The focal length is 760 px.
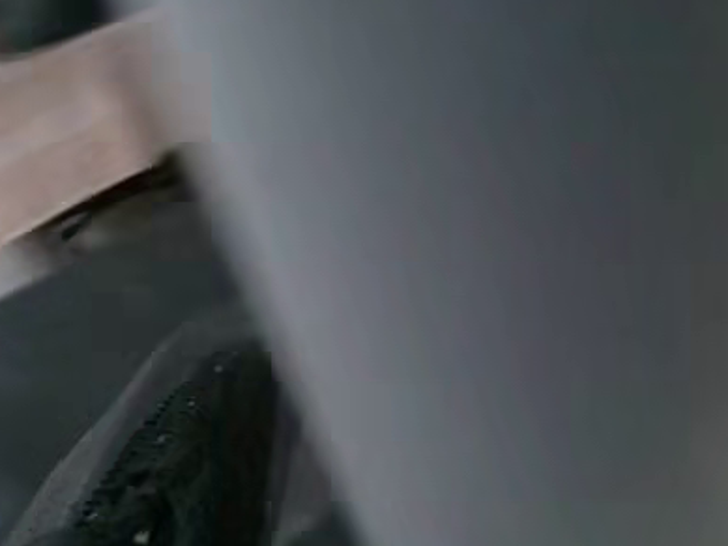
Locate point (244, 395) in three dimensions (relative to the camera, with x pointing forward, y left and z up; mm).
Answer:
(82, 12, -13)

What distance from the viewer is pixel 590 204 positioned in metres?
0.049

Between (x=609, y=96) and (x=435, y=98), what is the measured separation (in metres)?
0.011

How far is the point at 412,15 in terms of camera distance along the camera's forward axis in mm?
46

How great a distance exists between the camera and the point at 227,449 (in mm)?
77

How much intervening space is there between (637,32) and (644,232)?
0.013m

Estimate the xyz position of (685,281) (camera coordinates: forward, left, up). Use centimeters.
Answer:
(5.0, -2.2, -0.1)

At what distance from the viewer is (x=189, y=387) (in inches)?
3.17

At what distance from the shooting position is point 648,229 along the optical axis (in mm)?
49

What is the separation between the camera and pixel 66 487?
68mm

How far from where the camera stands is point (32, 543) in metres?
0.064

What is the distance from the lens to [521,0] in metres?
0.044

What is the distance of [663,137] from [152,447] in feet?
0.169

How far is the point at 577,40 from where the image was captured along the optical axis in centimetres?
4.4

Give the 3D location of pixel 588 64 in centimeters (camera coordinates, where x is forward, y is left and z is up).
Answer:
(4.4, -1.4, 1.3)
